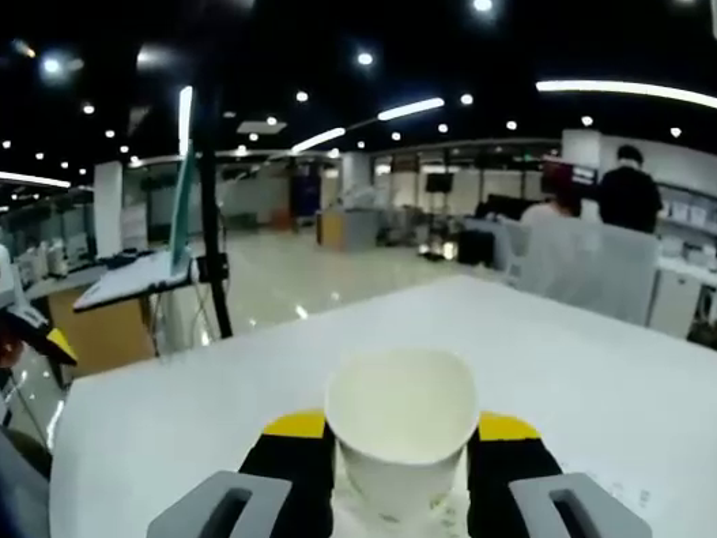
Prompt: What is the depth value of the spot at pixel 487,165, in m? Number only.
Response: 5.043

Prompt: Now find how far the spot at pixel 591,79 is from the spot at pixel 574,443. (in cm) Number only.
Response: 374.2

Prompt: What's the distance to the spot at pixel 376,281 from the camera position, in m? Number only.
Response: 3.789

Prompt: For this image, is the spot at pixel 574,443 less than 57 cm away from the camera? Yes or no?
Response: Yes

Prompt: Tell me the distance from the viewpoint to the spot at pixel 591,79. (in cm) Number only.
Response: 191.8

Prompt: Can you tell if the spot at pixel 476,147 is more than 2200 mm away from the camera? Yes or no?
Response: Yes

